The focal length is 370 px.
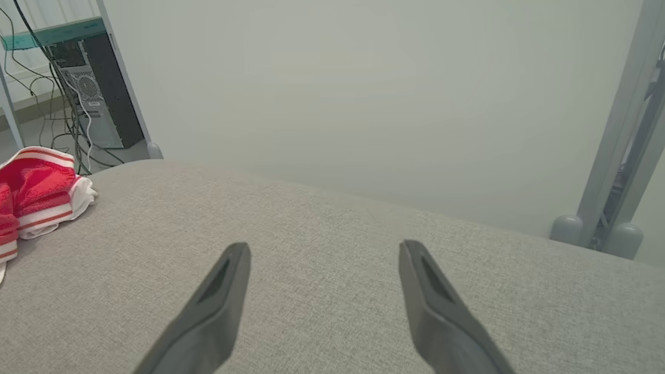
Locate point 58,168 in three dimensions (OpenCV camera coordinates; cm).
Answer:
(-29.8, -2.1, 38.9)

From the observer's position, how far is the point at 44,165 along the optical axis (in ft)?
1.281

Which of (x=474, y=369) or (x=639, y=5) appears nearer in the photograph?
(x=474, y=369)

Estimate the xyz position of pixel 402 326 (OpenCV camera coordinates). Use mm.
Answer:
(45, 90, 234)

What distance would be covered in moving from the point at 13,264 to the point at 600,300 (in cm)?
49.4

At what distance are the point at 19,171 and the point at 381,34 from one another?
1.644 feet

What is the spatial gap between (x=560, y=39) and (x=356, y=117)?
12.24 inches

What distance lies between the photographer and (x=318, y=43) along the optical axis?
0.642 meters

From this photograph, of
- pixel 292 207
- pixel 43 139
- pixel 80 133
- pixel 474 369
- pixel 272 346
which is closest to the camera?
pixel 474 369

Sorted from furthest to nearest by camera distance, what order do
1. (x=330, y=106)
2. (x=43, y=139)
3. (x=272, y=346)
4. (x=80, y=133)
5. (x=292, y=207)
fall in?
(x=43, y=139)
(x=80, y=133)
(x=330, y=106)
(x=292, y=207)
(x=272, y=346)

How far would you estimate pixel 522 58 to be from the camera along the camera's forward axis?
51.0 cm

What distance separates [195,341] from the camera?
0.227 feet

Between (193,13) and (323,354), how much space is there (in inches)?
28.45

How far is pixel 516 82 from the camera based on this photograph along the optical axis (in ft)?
1.723

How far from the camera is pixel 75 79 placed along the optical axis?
1.491m

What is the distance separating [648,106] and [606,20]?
0.394 feet

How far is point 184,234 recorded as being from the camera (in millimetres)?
349

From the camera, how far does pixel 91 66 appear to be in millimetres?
1463

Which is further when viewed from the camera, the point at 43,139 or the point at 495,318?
the point at 43,139

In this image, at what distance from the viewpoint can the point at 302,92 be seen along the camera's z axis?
0.699m

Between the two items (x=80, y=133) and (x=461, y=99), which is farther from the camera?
(x=80, y=133)

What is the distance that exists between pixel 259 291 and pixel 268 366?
0.216ft

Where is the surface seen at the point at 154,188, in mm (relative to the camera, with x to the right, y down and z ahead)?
(-224, 2, 458)
